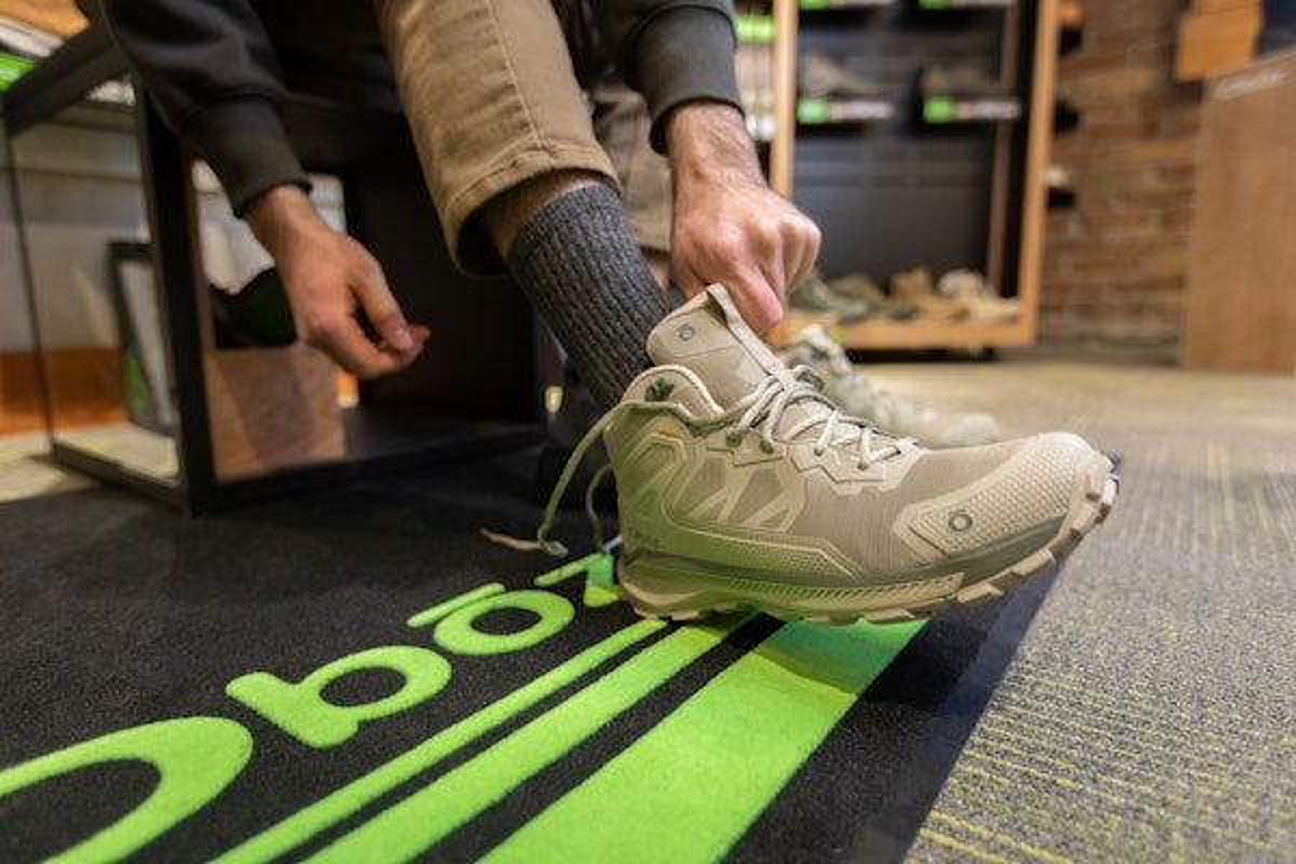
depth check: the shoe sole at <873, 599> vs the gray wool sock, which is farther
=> gray wool sock
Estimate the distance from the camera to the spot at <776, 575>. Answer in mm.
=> 527
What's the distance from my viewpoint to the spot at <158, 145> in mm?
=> 787
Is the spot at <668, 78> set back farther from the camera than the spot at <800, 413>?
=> yes
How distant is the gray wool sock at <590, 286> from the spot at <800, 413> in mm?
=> 163
